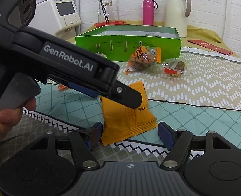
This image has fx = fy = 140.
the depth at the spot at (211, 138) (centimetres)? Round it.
It's roughly 7 centimetres from the lens.

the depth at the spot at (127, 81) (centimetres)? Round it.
It's roughly 26 centimetres from the lens.

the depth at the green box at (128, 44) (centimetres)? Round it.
It's roughly 31 centimetres from the lens.

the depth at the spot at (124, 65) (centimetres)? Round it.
It's roughly 33 centimetres from the lens.

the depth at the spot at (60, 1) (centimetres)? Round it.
It's roughly 64 centimetres from the lens.

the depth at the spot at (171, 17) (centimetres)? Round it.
It's roughly 58 centimetres from the lens.

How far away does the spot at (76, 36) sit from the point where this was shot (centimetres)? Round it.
It's about 34 centimetres away.

